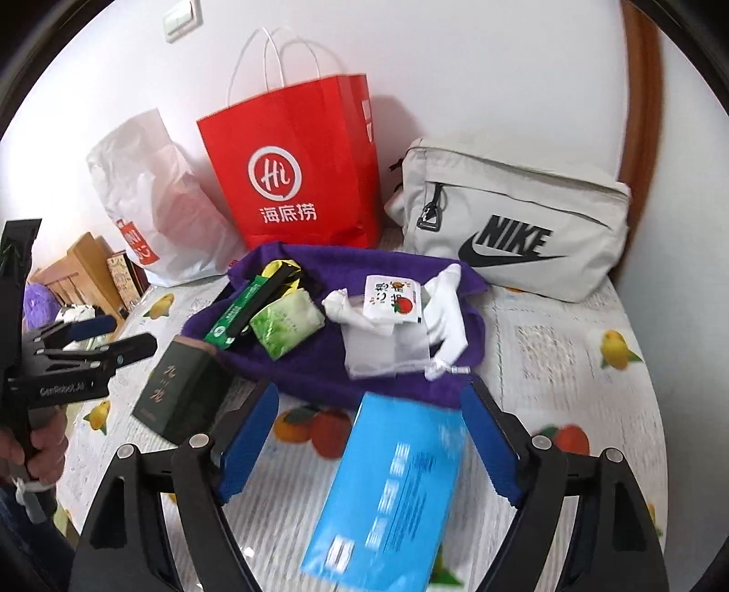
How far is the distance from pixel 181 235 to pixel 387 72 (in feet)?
1.369

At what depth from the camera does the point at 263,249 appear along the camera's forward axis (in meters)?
0.433

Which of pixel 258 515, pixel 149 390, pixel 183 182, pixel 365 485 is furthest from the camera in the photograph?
pixel 183 182

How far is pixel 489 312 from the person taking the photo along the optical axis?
0.333 metres

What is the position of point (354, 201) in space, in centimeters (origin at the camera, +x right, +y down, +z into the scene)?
(-2.2, -14.6, 35.5)

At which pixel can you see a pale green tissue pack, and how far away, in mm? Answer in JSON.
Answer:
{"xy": [285, 326], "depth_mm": 306}

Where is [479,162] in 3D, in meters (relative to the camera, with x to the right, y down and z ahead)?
(0.136, -0.184, 0.295)

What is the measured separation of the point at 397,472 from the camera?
171 millimetres

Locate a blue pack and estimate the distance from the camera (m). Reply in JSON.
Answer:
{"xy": [392, 492], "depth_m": 0.161}

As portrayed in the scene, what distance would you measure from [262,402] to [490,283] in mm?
342

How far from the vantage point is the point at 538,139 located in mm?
347

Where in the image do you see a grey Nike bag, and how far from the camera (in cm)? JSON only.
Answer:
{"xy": [515, 219], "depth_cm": 29.5}

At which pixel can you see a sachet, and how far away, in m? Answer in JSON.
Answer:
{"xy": [392, 314], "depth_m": 0.288}

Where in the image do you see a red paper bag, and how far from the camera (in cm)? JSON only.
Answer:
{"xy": [296, 173], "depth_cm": 33.2}

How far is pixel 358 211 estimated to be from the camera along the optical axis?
0.366m

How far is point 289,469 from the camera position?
0.233 m

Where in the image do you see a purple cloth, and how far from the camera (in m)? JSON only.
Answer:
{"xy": [310, 364], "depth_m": 0.308}

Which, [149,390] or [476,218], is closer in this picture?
[149,390]

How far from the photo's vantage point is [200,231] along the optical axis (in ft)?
1.302

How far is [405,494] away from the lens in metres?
0.159

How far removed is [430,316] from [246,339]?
23.2 cm

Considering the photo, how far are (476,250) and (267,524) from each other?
38.5cm

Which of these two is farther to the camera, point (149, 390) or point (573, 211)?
point (573, 211)
